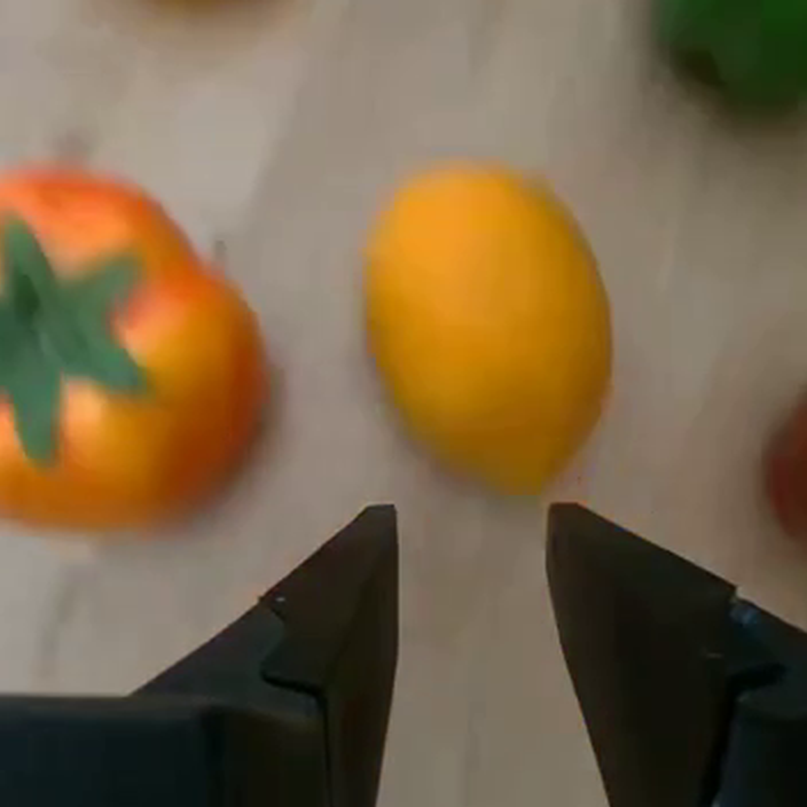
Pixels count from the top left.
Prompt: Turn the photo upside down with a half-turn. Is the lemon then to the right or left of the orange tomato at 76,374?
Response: Left

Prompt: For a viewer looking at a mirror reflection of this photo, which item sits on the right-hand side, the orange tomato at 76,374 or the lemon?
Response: The orange tomato

